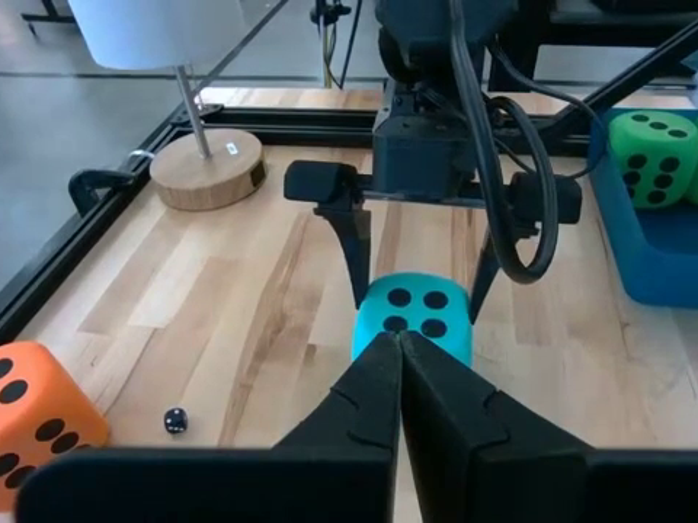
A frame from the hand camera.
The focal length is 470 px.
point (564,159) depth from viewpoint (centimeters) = 58.7
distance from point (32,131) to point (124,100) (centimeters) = 54.1
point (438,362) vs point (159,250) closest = point (438,362)
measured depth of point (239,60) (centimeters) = 328.2
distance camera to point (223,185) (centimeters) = 55.0
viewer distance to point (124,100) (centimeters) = 294.8
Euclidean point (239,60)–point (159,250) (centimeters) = 314.5
